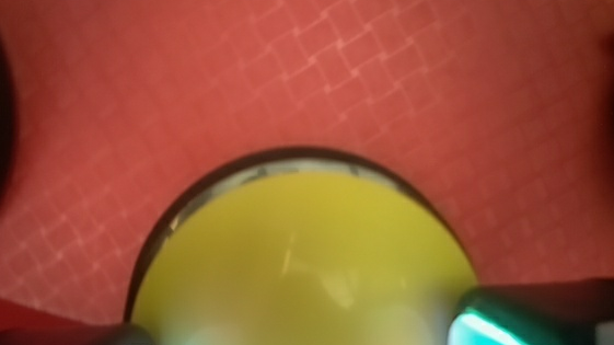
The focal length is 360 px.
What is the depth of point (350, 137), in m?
0.097
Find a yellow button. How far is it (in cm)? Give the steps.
Pixel: (296, 303)
Edges: (134, 321), (448, 323)
Size in pixels = √((448 - 134)² + (323 - 321)²) = 314 px
Actual size ≈ 6.0 cm
Distance = focal length × actual size / size in pixels = 360 × 6.0 / 314 = 6.9 cm
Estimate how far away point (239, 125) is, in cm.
9.7
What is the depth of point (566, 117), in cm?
9.7
